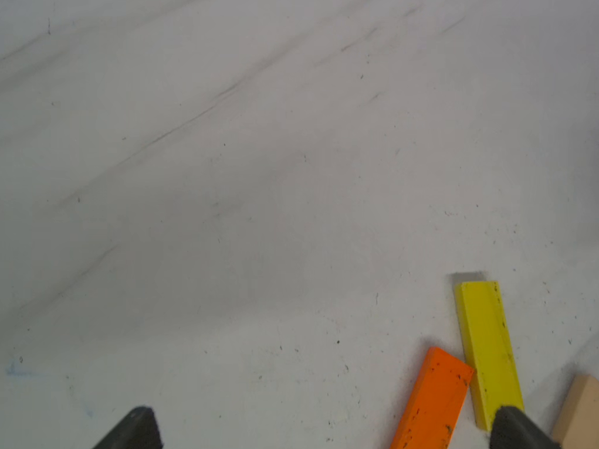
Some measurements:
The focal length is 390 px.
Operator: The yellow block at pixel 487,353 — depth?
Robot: Roughly 26.6 cm.
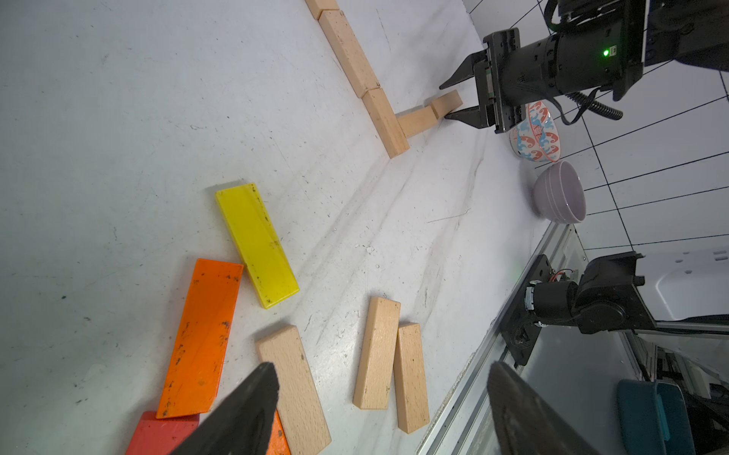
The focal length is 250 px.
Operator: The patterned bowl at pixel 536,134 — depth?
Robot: Roughly 48.9 cm.
